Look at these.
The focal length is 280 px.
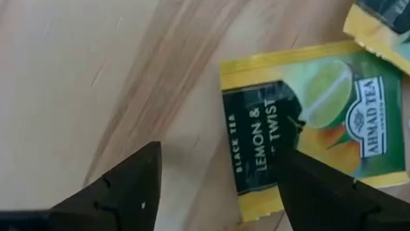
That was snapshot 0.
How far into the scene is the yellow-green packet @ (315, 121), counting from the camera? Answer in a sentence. The depth is 120 mm.
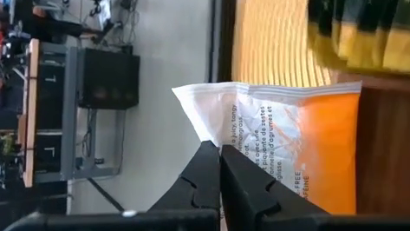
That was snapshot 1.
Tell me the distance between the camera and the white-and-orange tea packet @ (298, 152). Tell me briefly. Close to 107 mm.
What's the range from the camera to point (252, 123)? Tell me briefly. About 106 mm from the camera.
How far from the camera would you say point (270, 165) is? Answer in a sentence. I'd say 108 mm.
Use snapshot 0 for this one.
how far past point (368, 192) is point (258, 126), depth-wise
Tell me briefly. 47 mm, approximately.
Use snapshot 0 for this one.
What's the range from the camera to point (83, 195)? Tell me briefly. About 65 mm.
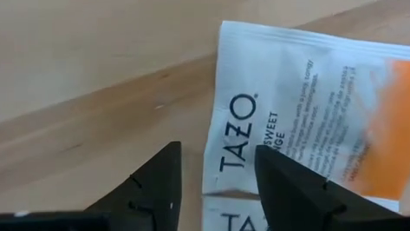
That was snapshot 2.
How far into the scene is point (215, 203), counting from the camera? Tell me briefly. Approximately 125 mm.
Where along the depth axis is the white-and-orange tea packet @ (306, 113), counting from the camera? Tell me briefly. Approximately 109 mm.
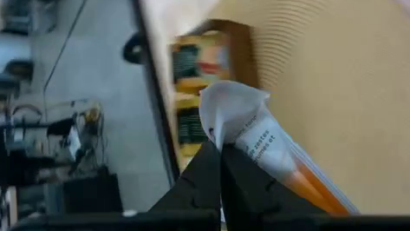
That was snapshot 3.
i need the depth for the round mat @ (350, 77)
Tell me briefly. Approximately 271 mm.
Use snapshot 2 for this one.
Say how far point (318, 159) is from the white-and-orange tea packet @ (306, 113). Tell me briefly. 20 mm or so.
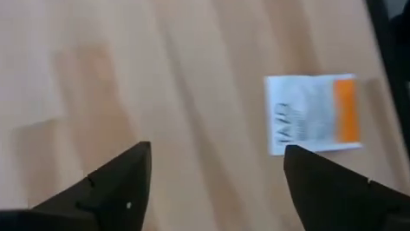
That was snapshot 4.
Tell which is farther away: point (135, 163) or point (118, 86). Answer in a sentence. I'd go with point (118, 86).
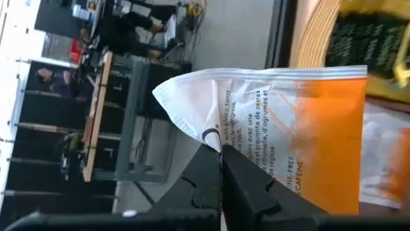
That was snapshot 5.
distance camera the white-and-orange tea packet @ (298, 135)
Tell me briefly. 110 mm.
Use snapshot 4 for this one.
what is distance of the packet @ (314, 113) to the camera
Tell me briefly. Roughly 258 mm.
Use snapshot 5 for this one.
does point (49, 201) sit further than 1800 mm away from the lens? Yes.
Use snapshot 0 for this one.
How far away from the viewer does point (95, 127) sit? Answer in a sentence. I'd say 115 mm.
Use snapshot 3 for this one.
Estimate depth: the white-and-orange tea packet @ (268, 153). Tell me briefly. Approximately 102 mm.
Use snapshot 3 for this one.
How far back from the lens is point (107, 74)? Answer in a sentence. That's 2622 mm.
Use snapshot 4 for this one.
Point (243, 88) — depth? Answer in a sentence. Its depth is about 247 mm.
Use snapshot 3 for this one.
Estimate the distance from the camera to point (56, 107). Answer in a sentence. The depth is 3488 mm.
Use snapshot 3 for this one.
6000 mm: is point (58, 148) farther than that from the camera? No.
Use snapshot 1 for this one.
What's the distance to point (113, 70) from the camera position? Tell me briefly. About 2274 mm from the camera.
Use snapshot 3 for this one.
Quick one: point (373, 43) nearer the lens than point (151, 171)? Yes.
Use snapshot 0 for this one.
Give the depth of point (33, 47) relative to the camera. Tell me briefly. 106 mm.
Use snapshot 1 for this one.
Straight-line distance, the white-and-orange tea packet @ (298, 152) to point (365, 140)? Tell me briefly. ~70 mm
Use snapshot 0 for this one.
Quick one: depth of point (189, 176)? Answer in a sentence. The depth is 123 mm.
